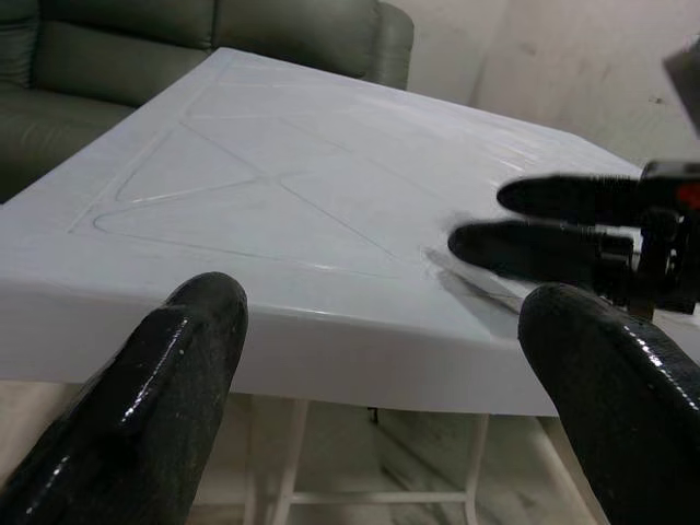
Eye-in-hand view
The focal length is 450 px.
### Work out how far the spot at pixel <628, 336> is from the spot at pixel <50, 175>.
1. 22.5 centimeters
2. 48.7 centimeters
1

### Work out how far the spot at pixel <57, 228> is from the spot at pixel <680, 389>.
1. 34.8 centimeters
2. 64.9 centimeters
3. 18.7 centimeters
3

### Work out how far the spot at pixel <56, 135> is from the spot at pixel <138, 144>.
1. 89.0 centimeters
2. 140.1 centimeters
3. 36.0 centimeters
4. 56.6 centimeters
1

